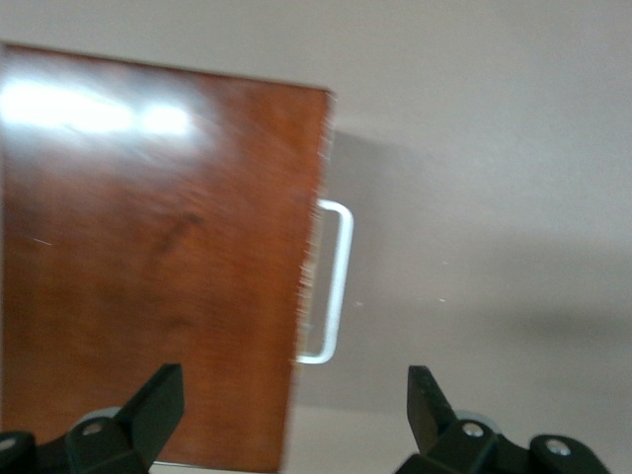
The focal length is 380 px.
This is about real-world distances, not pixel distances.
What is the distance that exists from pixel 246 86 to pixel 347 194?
0.255m

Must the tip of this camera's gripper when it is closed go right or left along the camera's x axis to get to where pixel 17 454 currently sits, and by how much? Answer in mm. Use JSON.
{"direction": "left", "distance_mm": 64}

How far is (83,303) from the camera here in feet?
1.044

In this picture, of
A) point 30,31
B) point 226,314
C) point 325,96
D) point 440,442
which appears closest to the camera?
point 440,442

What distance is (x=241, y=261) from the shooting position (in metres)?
0.316

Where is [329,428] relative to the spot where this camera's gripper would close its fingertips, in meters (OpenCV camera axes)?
(0.026, 0.221, 0.414)

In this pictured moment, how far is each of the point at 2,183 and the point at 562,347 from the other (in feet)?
2.318

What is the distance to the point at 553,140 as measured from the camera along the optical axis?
52.6 cm

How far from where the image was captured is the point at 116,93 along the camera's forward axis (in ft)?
0.968

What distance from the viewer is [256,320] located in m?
0.324

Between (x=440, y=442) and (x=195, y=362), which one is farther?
(x=195, y=362)

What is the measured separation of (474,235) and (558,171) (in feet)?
0.481

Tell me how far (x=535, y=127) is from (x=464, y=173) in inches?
4.53

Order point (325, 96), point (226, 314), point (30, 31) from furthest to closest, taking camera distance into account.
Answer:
point (30, 31)
point (226, 314)
point (325, 96)

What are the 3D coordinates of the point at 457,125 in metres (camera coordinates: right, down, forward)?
(0.189, -0.157, 0.519)

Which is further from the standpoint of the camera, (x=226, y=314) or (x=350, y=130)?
(x=350, y=130)

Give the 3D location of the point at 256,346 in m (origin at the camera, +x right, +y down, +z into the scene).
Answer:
(-0.054, 0.090, 0.327)

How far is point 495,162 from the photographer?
0.528 metres

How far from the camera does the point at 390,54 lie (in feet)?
1.646

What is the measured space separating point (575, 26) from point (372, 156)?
0.317 meters

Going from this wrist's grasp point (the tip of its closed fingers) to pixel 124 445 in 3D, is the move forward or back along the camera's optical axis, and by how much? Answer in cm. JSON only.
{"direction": "back", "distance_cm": 6.8}

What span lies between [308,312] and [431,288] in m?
0.180

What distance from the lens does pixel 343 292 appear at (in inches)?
21.55

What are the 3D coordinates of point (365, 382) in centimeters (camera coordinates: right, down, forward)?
(7.0, 21.1, 57.0)

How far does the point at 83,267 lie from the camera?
12.34 inches

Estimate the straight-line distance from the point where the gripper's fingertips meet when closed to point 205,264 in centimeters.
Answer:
17.8

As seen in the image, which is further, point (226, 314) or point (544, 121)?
point (544, 121)
